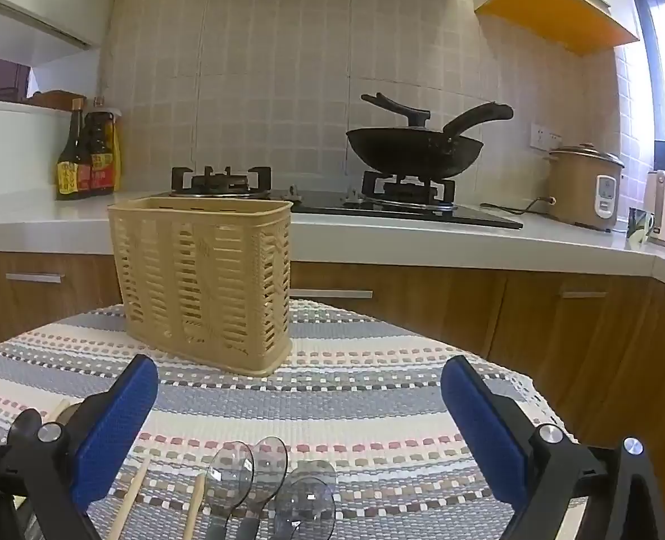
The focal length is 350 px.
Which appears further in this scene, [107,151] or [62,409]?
[107,151]

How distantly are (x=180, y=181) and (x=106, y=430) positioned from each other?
737 millimetres

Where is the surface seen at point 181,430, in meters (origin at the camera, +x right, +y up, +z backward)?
(-0.109, -0.120, -0.220)

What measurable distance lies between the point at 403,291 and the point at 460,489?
325 millimetres

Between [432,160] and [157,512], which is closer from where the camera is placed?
[157,512]

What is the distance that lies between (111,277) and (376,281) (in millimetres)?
390

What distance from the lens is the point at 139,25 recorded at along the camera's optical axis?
2.547 ft

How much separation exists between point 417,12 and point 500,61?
0.331 metres

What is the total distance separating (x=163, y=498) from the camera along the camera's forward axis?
0.523 ft

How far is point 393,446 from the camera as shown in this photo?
22.4cm

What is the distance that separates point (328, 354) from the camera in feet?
1.107

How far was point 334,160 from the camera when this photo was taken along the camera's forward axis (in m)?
0.987

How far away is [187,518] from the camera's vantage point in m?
0.150

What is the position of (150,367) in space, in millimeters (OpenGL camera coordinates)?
(-58, -32, -97)

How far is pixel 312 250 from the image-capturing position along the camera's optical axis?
1.442ft

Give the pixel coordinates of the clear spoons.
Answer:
[272,485]

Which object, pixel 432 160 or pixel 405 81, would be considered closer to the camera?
pixel 432 160

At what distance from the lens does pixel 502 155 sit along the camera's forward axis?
1030 mm
